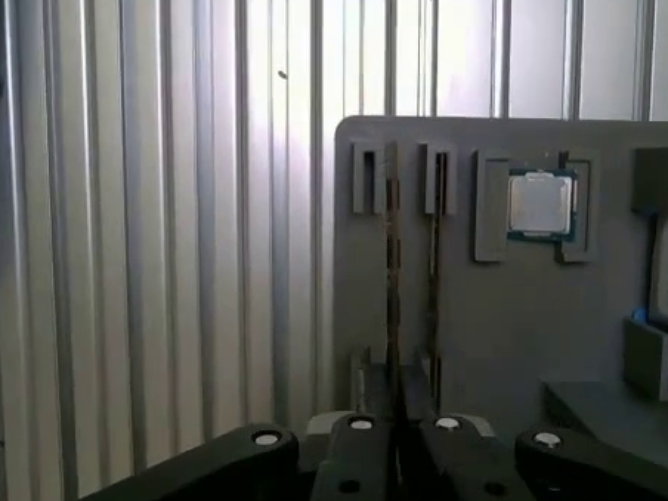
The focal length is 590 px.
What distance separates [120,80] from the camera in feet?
1.009

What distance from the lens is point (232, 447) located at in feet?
0.351

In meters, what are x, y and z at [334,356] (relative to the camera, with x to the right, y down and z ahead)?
(0.001, 0.058, 0.322)

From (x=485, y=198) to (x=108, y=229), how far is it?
0.202 m

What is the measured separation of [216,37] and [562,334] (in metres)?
0.246

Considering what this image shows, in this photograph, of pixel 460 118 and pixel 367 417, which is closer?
pixel 367 417

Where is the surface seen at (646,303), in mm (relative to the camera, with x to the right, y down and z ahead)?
(171, 29, 315)

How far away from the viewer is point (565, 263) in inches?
12.30

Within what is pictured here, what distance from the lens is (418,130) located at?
0.994 ft

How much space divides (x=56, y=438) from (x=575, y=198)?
1.024 feet

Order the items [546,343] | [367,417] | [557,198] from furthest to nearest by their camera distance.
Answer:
[546,343] > [557,198] > [367,417]

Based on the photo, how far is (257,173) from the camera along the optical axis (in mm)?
314

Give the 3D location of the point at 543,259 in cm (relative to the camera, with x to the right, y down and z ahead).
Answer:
(11.3, 0.5, 31.2)

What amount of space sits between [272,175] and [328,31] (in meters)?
0.082

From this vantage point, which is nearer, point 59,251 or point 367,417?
point 367,417

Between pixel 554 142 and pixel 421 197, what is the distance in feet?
0.250

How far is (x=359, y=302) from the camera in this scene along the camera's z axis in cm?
31.5

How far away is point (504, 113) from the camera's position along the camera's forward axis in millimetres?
309

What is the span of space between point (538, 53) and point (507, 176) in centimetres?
7.0

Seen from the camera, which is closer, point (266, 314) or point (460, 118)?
point (460, 118)

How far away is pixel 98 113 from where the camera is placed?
0.310 m

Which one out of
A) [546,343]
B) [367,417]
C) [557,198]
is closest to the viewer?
[367,417]

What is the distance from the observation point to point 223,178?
314mm
